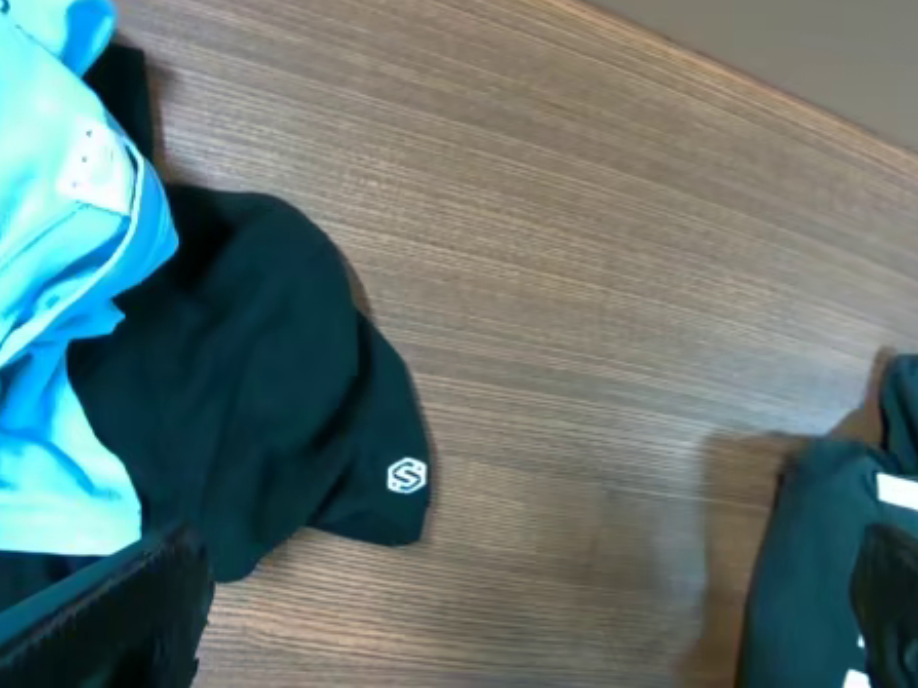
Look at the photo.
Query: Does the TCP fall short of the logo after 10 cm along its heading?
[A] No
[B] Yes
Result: B
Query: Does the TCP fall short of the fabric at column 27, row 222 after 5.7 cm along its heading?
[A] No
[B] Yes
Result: B
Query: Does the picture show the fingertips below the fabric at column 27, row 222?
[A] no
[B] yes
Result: B
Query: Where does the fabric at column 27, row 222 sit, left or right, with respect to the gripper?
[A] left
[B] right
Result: A
